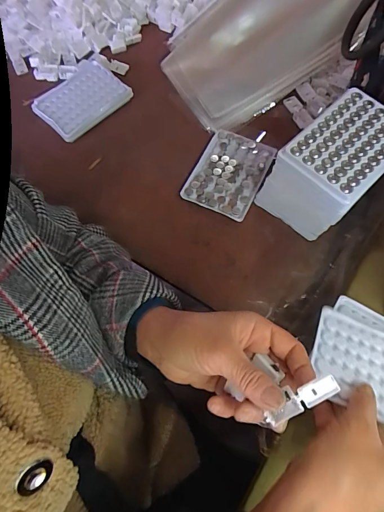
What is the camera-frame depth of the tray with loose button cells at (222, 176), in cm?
49.0
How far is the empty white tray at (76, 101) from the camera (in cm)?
54.9
